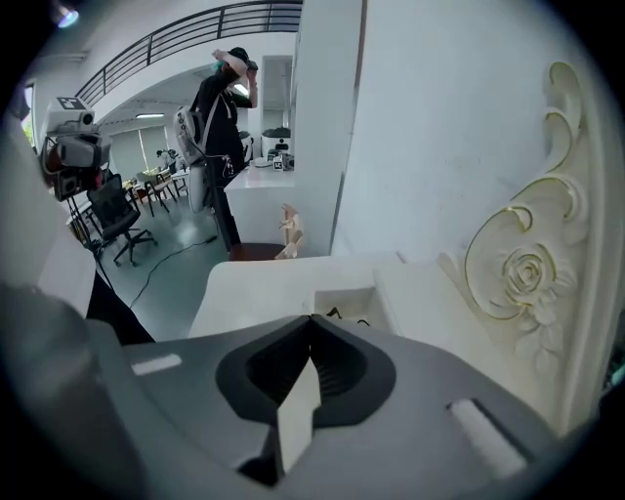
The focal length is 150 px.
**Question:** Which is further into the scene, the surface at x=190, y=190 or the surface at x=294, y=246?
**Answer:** That's the surface at x=190, y=190.

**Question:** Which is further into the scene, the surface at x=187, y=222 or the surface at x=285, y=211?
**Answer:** That's the surface at x=187, y=222.

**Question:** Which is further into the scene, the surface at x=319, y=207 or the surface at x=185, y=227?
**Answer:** That's the surface at x=185, y=227.

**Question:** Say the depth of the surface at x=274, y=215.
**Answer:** Somewhere near 34.2 in.

